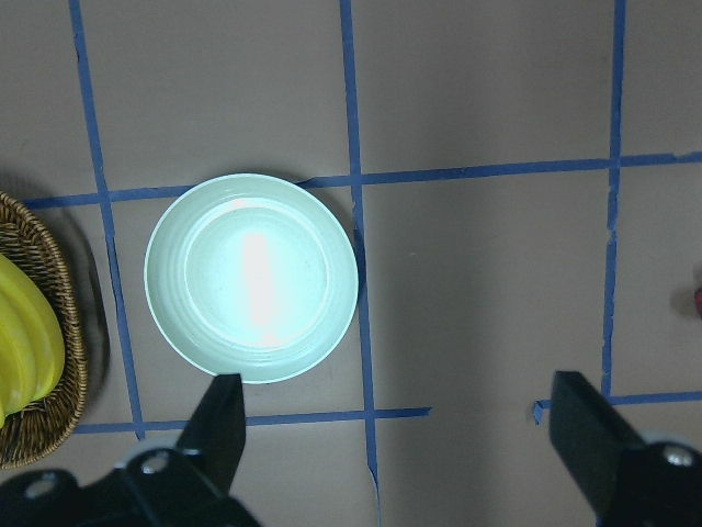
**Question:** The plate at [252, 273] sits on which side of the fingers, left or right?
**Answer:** Left

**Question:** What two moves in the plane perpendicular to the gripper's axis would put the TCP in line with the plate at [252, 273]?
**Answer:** Left 121mm; down 42mm

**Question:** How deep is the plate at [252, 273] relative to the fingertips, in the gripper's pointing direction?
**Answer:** ~326mm

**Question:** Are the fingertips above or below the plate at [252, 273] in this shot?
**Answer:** Below

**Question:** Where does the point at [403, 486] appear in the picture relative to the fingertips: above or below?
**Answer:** Below

